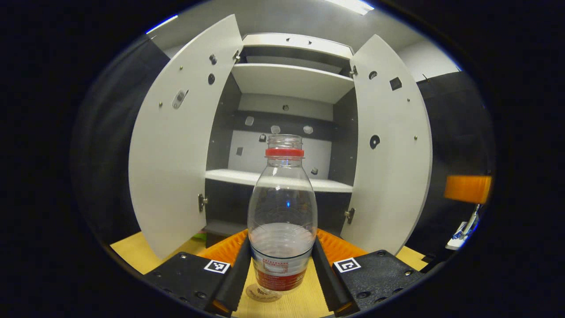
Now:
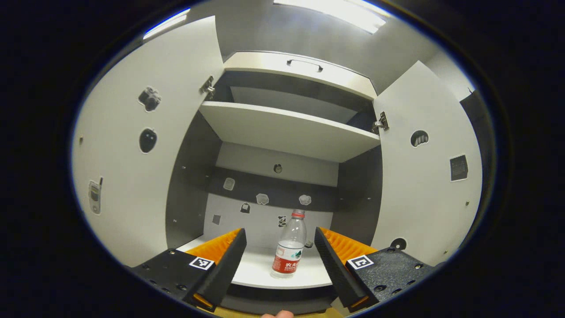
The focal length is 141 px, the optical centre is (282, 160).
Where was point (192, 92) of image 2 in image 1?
[228, 59]
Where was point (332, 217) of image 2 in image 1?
[331, 146]
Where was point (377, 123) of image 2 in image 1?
[351, 72]
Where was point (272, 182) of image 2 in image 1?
[282, 117]
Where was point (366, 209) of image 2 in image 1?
[350, 128]
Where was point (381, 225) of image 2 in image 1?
[360, 134]
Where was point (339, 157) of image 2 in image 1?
[331, 99]
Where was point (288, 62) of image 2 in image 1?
[287, 39]
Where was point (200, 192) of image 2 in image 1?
[227, 130]
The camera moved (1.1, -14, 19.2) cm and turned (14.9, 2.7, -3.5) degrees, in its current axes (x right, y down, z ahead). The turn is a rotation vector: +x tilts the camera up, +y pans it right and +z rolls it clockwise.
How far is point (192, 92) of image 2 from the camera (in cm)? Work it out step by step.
Match in image 1: (228, 59)
Lens distortion: too large to triangulate
Depth by eye ≈ 22.0 cm
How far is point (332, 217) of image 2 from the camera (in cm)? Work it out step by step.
Match in image 1: (331, 146)
Lens distortion: too large to triangulate
Depth by eye ≈ 47.4 cm
